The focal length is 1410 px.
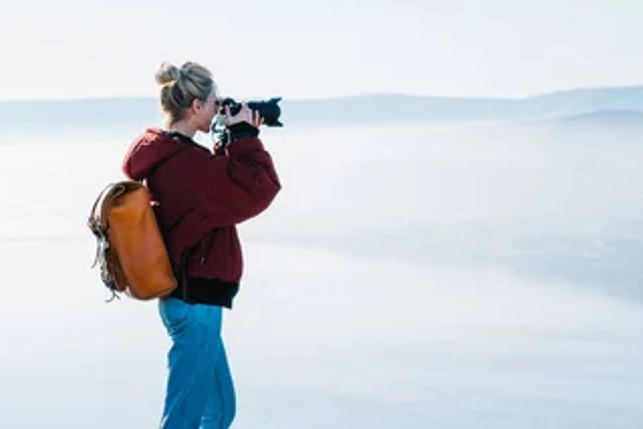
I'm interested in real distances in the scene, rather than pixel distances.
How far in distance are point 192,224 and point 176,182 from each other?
1.08 ft

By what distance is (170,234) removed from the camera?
10.2 metres

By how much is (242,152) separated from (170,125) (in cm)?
61

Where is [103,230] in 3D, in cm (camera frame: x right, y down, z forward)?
(-157, 12, 1012)

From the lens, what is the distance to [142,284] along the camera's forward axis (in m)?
10.1

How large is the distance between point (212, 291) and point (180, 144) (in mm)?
1090

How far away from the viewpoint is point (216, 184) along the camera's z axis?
10.0 metres

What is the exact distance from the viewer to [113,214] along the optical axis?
10.0 metres

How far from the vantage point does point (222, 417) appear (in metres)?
10.7

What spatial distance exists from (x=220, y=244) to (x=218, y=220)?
19 cm

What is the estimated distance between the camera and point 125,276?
10.1 metres

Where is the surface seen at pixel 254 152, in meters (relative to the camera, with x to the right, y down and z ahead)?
(-0.48, -0.45, 10.11)

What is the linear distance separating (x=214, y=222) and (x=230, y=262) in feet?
1.10

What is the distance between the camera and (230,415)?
10730 mm

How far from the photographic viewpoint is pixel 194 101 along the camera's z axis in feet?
33.2

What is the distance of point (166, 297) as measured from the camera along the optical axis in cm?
1032

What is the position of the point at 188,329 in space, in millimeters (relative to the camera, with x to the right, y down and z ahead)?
(-970, 837, 10273)
